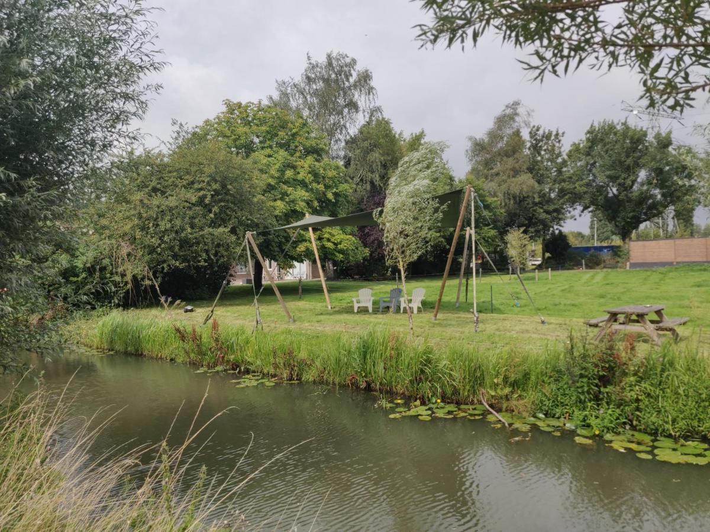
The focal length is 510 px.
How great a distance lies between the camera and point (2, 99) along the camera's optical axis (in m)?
3.78

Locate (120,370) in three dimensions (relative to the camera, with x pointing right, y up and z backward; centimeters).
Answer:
(-477, -214, -1048)

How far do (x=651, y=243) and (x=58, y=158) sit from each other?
34.5m

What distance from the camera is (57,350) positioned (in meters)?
5.06

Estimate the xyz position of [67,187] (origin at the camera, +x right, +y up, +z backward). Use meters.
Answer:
(-2.59, 0.71, -4.63)

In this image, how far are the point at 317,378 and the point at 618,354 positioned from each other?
473cm

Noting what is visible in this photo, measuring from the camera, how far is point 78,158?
4703 millimetres

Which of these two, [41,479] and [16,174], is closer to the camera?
[41,479]

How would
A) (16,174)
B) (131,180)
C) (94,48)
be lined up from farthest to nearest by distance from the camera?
(131,180) > (94,48) > (16,174)

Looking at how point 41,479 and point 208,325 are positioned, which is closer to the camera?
point 41,479

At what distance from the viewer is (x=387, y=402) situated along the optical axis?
7504 millimetres

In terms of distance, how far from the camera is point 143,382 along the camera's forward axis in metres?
9.41

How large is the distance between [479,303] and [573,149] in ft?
110

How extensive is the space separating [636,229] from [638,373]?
41.9 meters

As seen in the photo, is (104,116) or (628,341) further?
(628,341)

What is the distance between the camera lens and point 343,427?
6629 mm

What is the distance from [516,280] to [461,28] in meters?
25.1

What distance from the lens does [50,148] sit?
14.5ft

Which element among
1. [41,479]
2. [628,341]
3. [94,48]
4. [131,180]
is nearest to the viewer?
[41,479]

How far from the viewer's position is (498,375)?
6820mm

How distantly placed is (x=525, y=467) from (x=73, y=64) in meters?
5.67

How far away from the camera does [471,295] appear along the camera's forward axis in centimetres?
1842

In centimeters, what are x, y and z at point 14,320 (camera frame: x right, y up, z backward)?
(-320, -51, -484)
